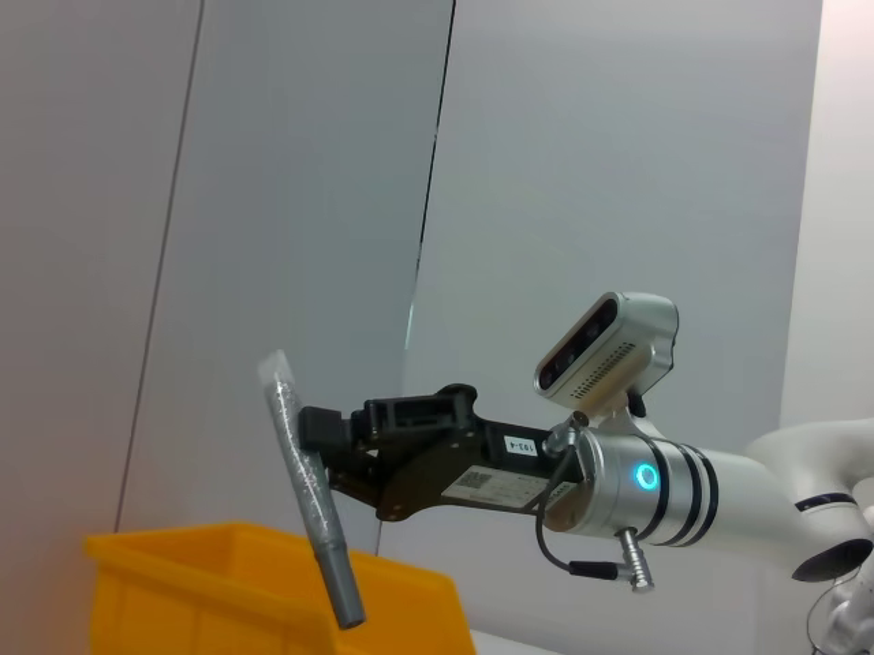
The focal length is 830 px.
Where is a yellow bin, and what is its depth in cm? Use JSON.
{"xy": [235, 587], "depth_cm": 45.2}
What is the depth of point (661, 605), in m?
0.839
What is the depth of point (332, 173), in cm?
79.0
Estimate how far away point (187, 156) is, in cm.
61.4
